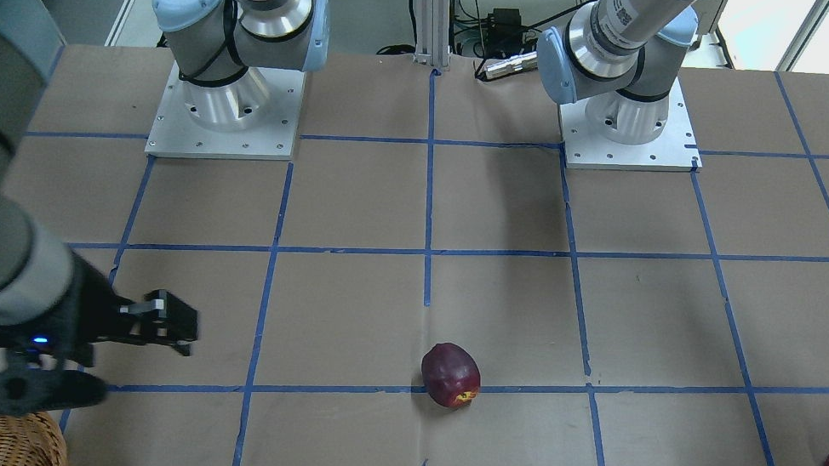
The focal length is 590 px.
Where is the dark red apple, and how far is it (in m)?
(451, 376), 0.793 m
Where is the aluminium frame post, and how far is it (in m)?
(432, 7), 1.088 m
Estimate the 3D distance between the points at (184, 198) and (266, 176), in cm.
13.9
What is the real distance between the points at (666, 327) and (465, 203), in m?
0.39
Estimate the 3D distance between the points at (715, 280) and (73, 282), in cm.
87.5
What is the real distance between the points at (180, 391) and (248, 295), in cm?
17.1
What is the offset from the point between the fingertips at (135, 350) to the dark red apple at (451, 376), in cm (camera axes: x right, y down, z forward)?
30.1, 5.2, 21.3
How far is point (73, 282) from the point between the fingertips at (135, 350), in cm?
17.6
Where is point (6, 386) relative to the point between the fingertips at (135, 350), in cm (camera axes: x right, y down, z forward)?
1.4, 0.9, -17.9
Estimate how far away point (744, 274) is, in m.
0.98
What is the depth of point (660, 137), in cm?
110.2
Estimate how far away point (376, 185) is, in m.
1.03
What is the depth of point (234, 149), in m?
1.04
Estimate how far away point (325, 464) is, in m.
0.80
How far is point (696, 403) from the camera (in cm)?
86.3
